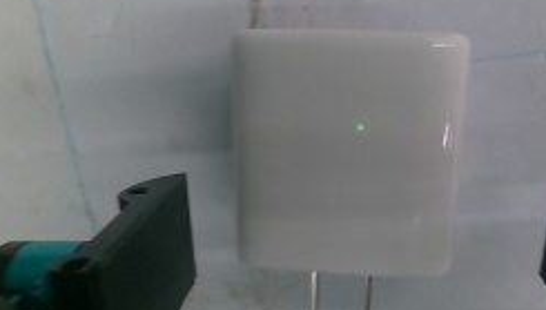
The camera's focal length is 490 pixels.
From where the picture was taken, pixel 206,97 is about 12.7 cm away.
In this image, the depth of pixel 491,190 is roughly 11.5 cm.
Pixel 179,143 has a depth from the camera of 13.1 cm.
